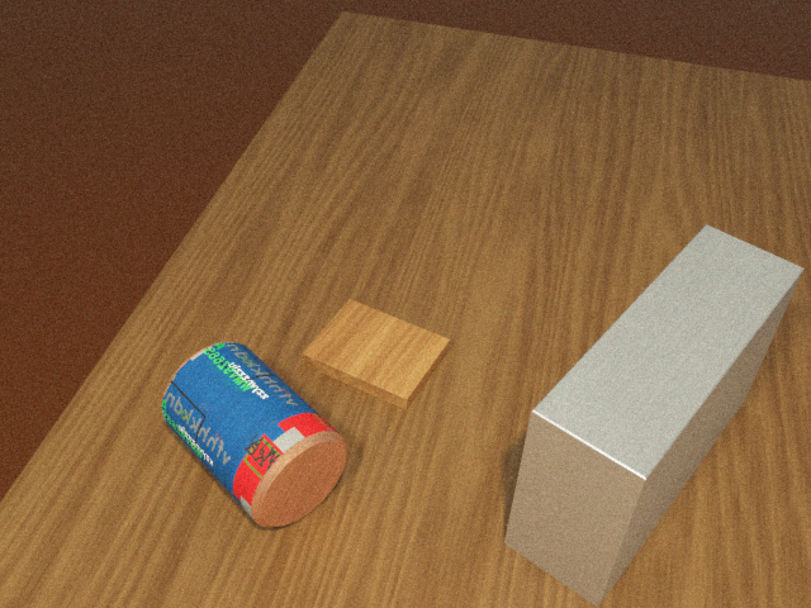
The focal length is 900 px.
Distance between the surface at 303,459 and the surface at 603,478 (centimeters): 17.8 centimetres
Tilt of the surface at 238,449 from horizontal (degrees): 43 deg
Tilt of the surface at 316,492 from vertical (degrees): 0 deg
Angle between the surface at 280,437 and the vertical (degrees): 82 deg
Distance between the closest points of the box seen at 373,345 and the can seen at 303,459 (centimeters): 4.7 centimetres
